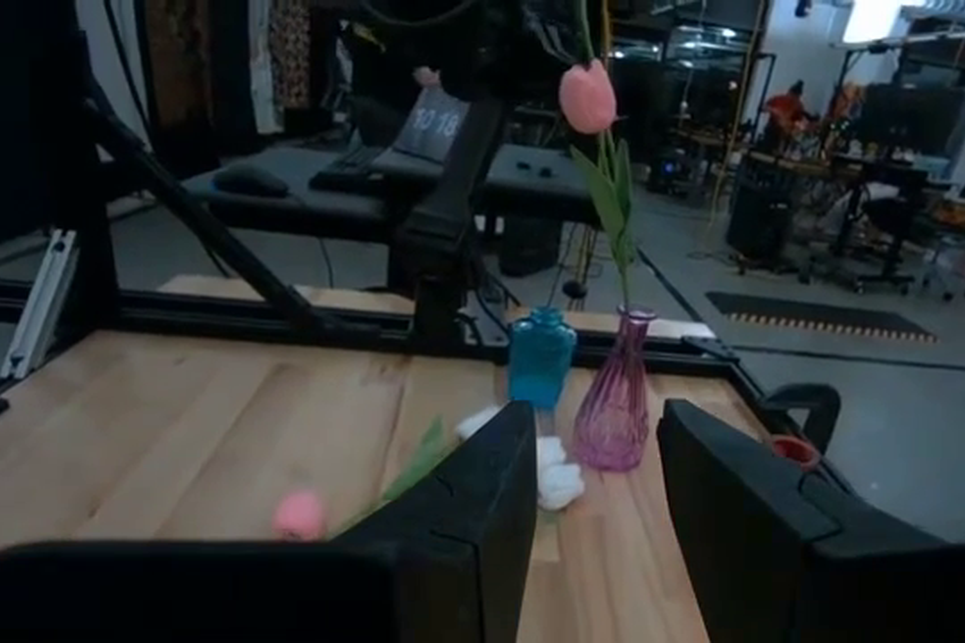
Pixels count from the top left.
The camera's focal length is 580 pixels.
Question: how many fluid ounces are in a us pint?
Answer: there are 16 us fluid ounces in a us pint.

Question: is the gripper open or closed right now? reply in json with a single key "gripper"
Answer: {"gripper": "open"}

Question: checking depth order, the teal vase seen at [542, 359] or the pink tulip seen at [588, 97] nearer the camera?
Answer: The nearer one is the pink tulip.

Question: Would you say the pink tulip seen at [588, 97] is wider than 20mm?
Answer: yes

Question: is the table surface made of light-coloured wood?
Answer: yes, it looks like light wood

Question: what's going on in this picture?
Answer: a black two-fingered gripper is over a wooden table with a blue vase, a purple vase holding a pink tulip, another pink tulip lying down and some white crumpled bits, with a cluttered workshop behind.

